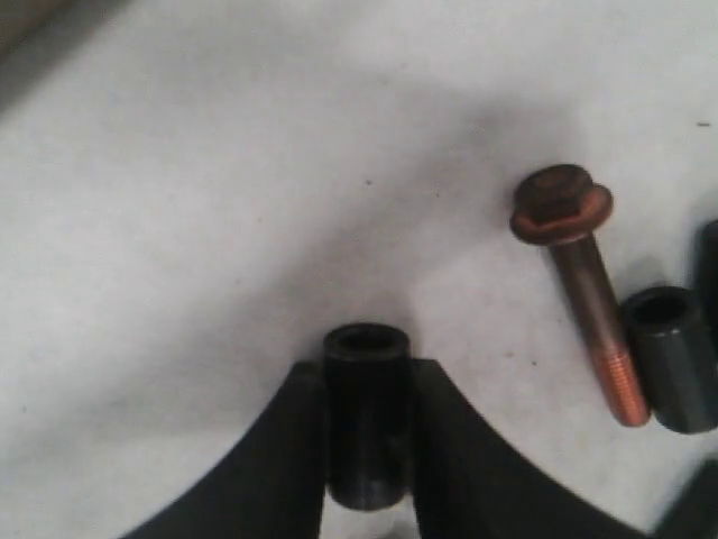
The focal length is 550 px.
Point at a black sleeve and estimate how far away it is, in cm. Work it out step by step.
Position in the image: (367, 422)
Edges: (366, 322), (374, 509)
Apparent size = sqrt((374 - 366)^2 + (509 - 322)^2) = 187 px
Real size: about 3.7 cm
Depth = focal length * real size / apparent size = 550 * 3.7 / 187 = 10.9 cm
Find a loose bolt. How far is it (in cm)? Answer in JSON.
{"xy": [576, 281], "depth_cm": 12.8}
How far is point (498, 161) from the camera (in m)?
0.127
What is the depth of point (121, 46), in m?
0.098
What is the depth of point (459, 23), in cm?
11.5
